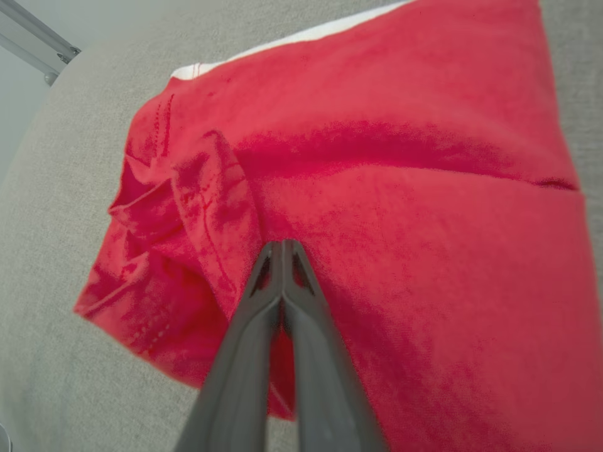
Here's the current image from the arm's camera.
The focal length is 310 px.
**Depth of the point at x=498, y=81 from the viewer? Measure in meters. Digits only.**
0.097

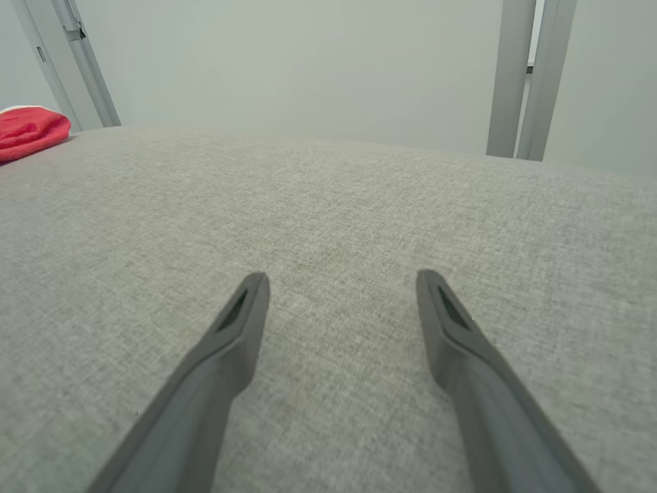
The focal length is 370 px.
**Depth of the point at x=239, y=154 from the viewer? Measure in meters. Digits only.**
0.244

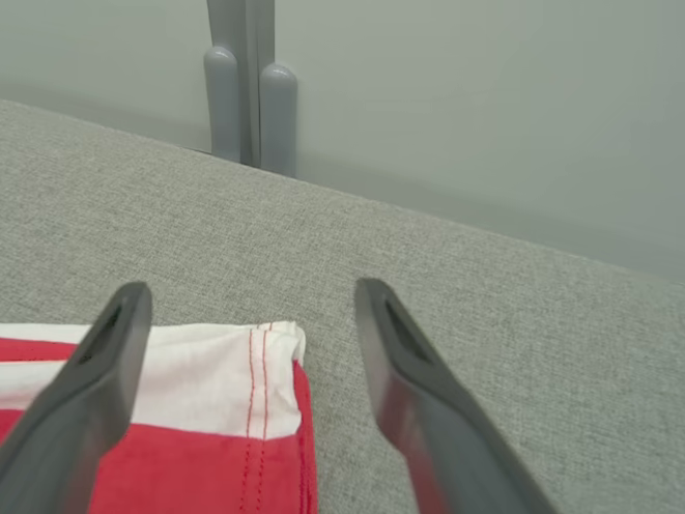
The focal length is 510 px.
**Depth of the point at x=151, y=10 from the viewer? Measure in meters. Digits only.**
0.513

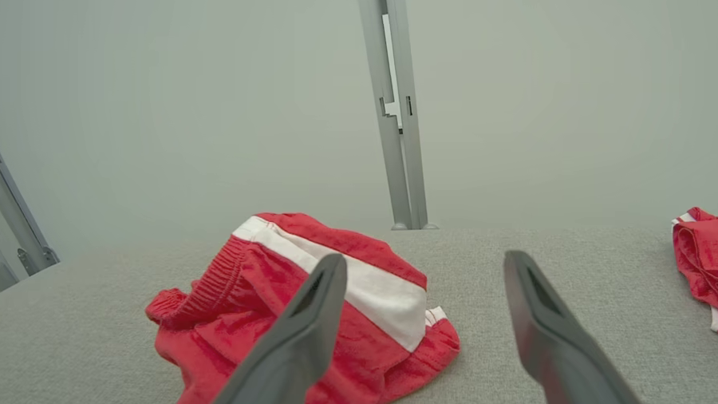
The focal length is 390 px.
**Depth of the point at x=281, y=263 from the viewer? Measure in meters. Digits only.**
0.236

